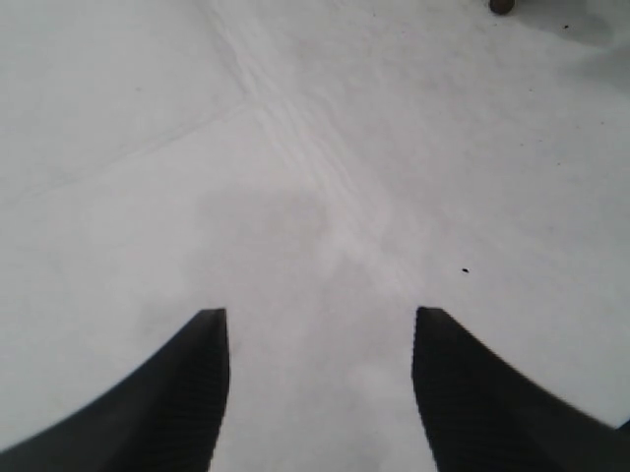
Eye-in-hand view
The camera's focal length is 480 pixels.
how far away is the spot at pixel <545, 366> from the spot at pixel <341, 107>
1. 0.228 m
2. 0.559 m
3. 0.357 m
1.
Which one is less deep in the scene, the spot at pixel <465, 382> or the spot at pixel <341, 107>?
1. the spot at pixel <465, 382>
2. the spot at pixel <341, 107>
1.
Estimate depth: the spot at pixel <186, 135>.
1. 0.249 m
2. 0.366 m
2.
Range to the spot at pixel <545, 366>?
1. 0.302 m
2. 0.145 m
1.
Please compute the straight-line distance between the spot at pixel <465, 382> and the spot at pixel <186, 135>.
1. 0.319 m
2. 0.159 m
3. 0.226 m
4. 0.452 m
1.
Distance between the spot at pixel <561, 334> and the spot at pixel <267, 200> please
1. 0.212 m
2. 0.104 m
1.
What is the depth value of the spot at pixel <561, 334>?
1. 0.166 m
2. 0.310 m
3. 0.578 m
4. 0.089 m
2.
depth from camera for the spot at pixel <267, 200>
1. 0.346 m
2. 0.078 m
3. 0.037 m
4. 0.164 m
1.
